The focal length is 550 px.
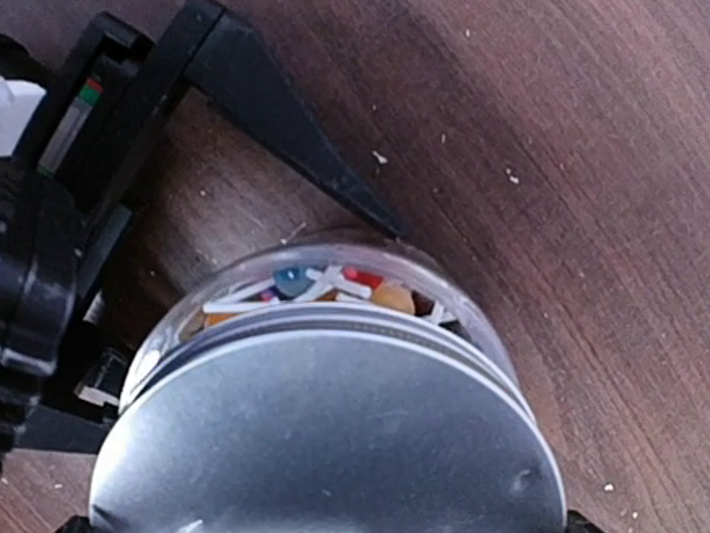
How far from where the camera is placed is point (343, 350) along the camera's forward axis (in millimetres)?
82

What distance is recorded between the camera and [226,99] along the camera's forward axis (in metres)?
0.124

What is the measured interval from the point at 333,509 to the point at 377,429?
0.016m

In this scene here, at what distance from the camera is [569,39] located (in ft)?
0.594

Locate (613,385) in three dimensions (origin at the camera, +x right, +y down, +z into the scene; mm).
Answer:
(100, 46, 193)

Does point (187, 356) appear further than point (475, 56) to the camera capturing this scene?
No

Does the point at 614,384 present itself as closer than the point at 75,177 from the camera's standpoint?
No

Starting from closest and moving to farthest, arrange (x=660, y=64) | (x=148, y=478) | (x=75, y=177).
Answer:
(x=148, y=478) < (x=75, y=177) < (x=660, y=64)

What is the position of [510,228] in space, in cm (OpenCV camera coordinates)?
(5.5, -1.3, 19.0)

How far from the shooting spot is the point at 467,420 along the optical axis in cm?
8.5

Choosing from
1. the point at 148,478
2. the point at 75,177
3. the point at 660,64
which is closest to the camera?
the point at 148,478

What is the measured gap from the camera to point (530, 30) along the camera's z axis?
18.1 cm

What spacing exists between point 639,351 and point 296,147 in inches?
5.90

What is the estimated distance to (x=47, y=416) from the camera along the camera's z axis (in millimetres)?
132

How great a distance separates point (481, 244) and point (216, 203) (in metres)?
0.096

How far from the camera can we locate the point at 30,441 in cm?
13.3

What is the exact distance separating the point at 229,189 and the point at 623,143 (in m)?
0.146

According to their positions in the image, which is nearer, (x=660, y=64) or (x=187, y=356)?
(x=187, y=356)

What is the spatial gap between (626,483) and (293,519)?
17.4 cm

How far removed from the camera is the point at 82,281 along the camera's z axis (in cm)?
16.7

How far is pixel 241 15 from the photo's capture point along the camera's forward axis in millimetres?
187

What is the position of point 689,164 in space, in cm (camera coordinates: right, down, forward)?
(12.9, -3.8, 18.3)

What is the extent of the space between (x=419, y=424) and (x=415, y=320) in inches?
0.72
